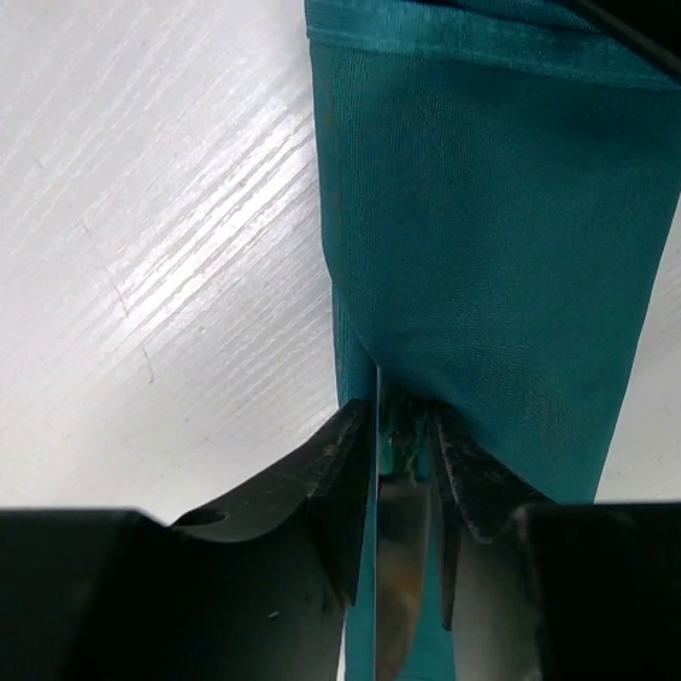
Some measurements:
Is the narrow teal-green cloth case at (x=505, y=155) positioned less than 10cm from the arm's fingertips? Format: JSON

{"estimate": true}

